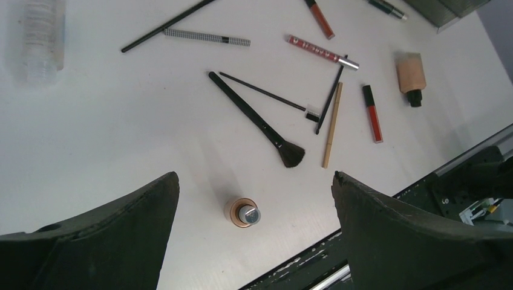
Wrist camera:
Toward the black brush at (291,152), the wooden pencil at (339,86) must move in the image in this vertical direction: down.
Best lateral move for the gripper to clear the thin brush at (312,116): left.
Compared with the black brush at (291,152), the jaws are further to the left in the image.
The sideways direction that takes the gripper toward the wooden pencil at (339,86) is right.
